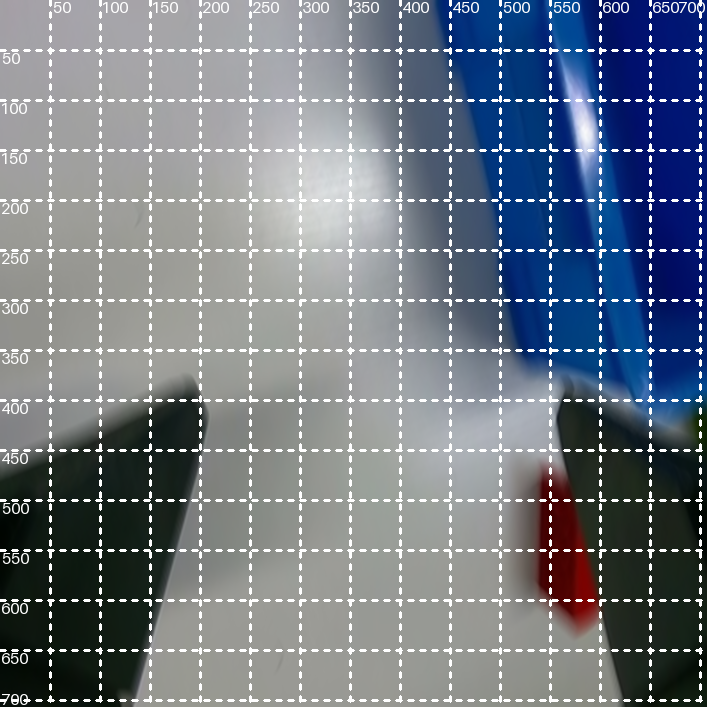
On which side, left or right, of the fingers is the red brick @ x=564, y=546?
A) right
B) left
A

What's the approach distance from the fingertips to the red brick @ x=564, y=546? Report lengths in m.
0.022m

